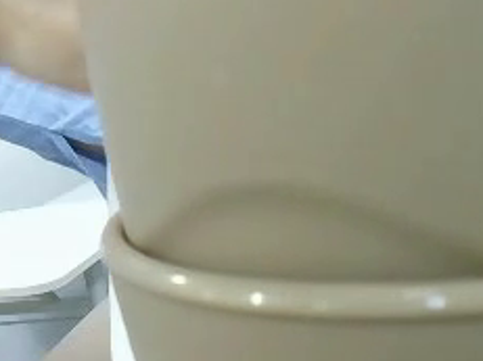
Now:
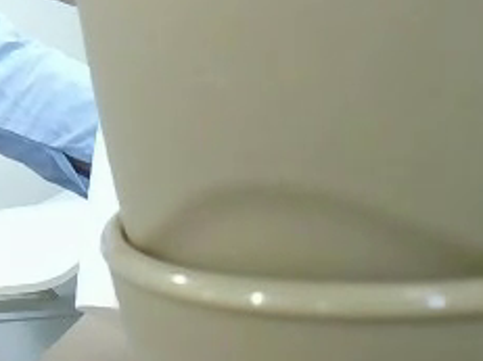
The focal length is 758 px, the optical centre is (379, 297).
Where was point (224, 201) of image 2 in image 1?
[225, 209]
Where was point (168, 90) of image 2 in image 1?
[169, 100]
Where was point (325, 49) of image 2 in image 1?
[322, 60]
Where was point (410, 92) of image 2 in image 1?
[406, 103]
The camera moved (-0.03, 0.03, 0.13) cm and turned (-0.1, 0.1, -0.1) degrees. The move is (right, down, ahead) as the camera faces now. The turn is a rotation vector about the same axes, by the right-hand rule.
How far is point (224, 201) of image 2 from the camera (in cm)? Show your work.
In image 1: (225, 209)
Lens distortion: small
With the camera's turn undone = (225, 209) rotated by (0.1, -0.1, 0.1) degrees = (224, 207)
Parallax in y = 207 - 201 = 6 px, too small to triangulate
Depth ≈ 6.2 cm
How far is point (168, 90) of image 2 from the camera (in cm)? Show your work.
In image 1: (169, 100)
Lens distortion: too large to triangulate
Depth ≈ 6.0 cm
